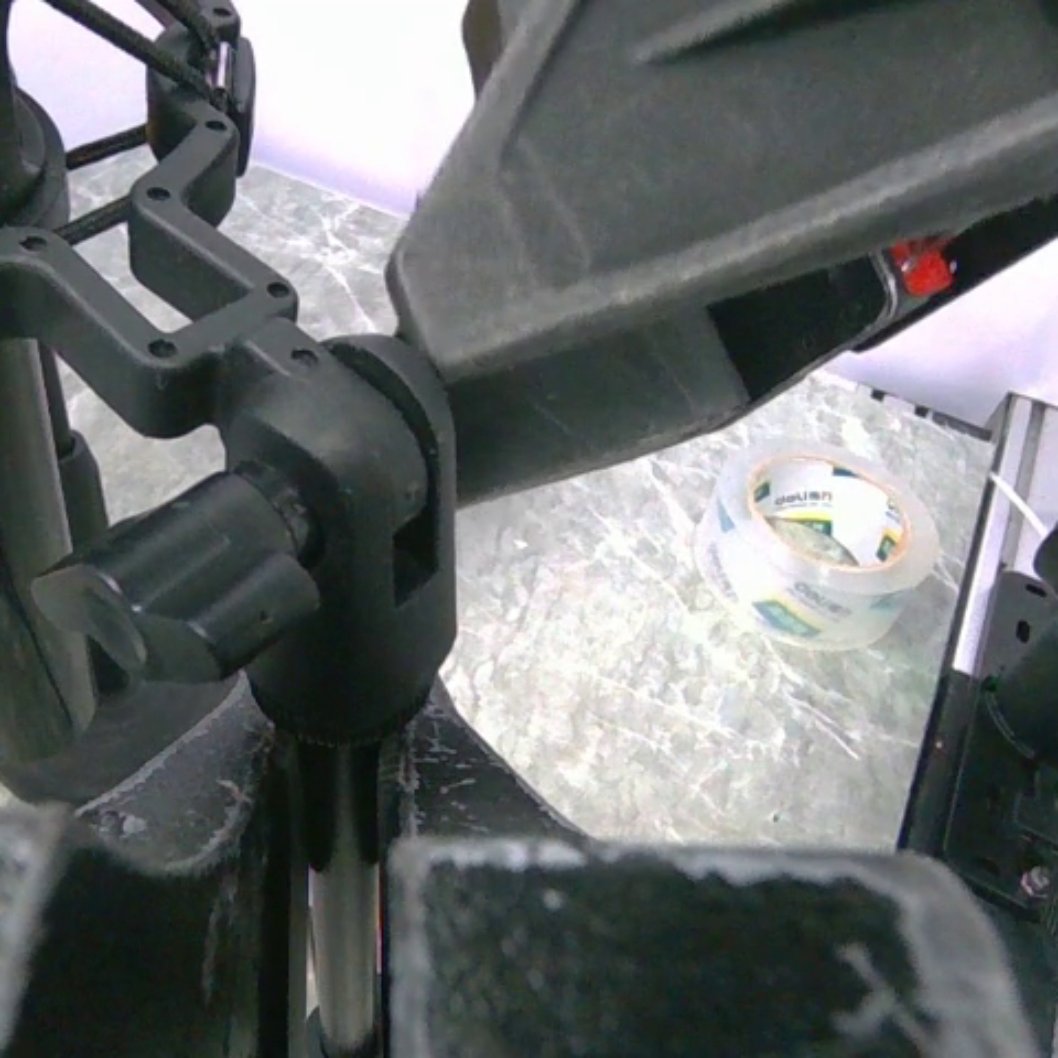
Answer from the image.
the tape roll, width
Use inches.
3.9 in
